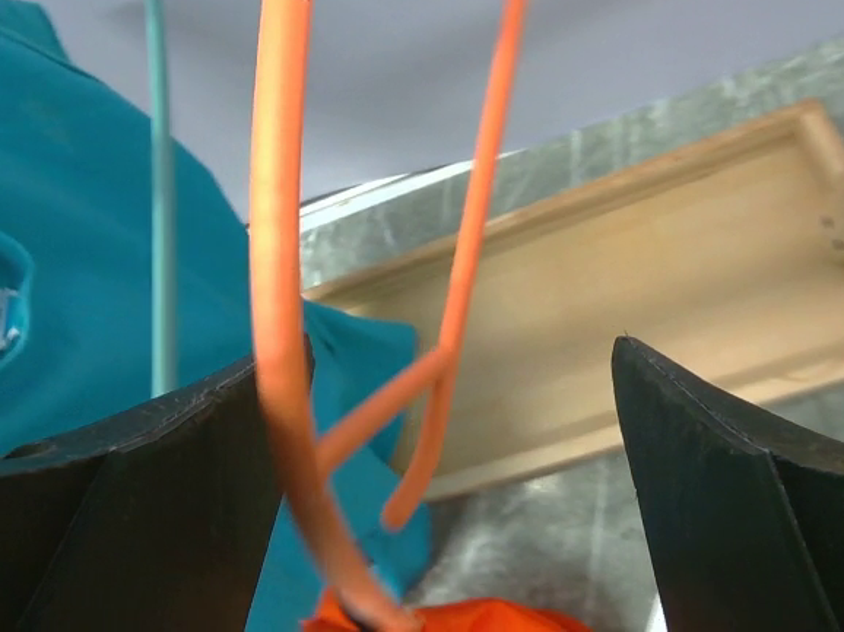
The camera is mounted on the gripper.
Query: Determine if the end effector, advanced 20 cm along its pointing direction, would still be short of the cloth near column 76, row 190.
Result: no
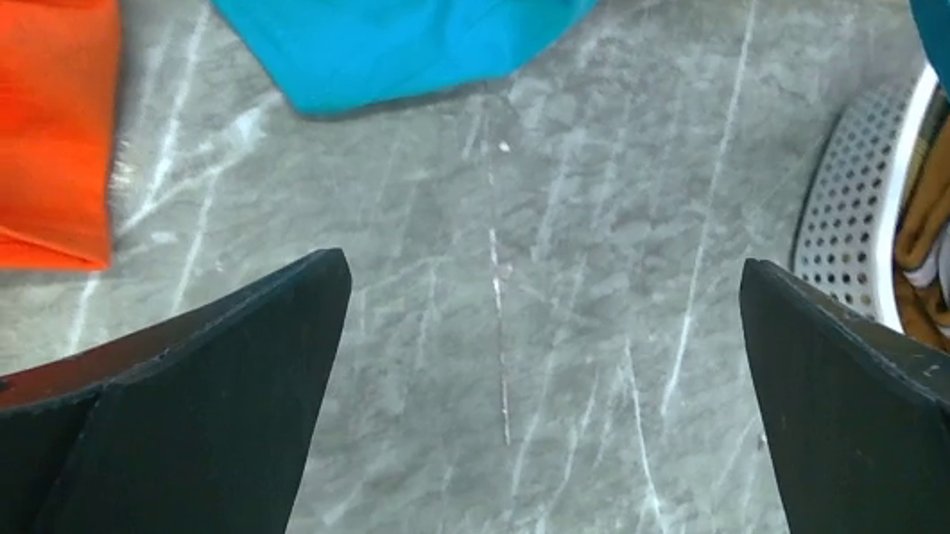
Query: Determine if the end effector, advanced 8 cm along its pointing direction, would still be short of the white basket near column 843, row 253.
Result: yes
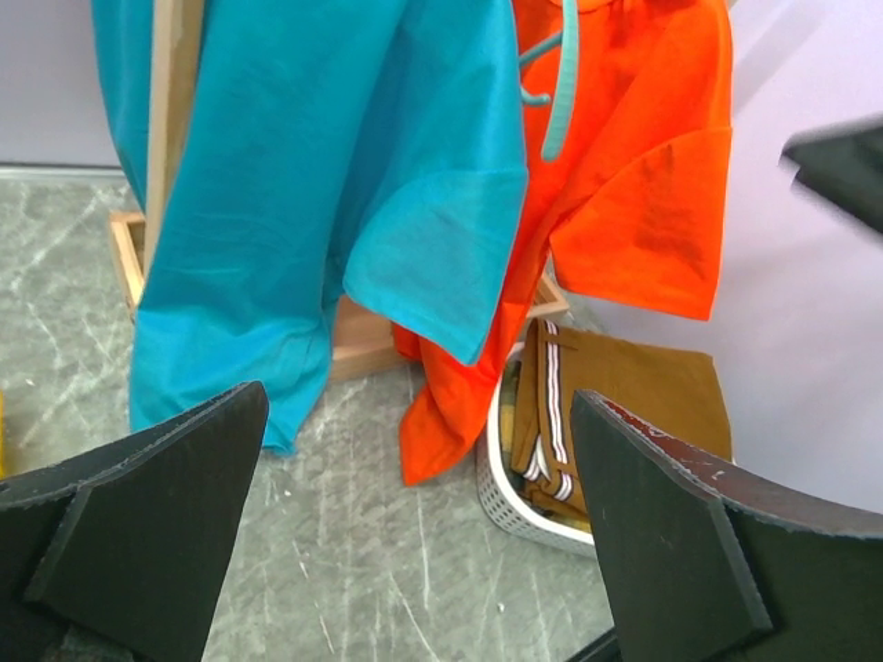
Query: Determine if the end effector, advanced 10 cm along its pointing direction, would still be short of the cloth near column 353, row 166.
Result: yes
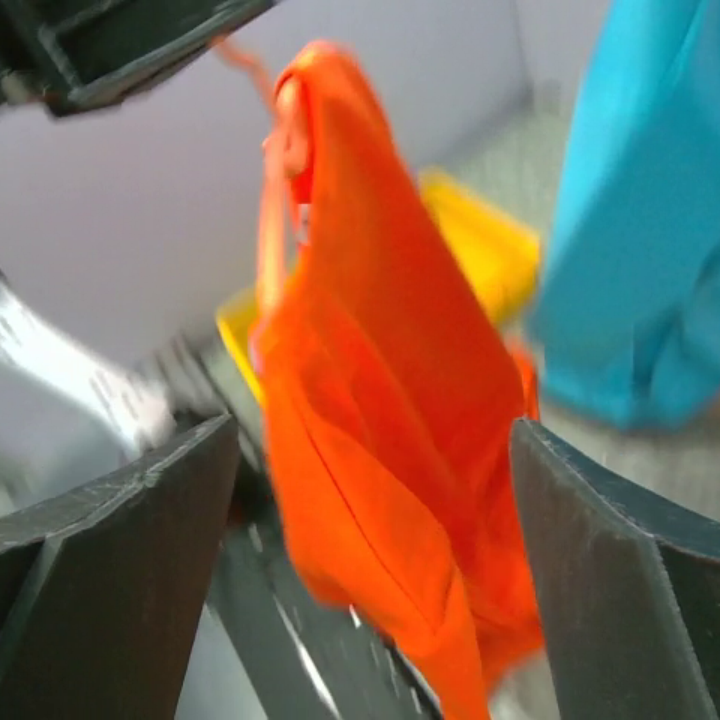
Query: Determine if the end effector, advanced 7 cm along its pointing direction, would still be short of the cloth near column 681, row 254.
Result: yes
